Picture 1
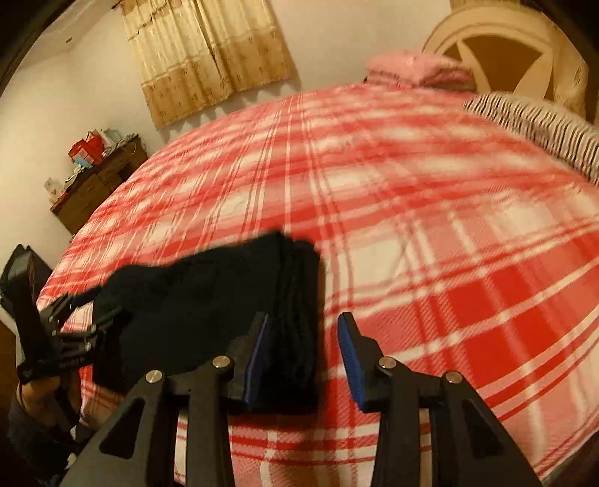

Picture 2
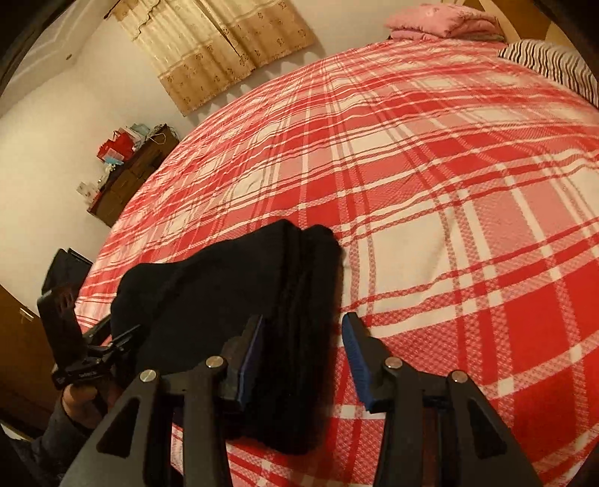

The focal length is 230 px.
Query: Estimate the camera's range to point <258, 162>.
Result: 322 mm
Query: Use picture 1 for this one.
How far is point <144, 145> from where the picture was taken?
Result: 2058 mm
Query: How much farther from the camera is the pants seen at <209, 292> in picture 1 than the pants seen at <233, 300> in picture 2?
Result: 38 mm
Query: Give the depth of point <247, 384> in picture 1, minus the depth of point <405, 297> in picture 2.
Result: -46 mm
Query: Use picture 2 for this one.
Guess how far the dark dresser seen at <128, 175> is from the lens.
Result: 1603 mm
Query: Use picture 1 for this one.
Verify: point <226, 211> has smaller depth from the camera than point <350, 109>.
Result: yes
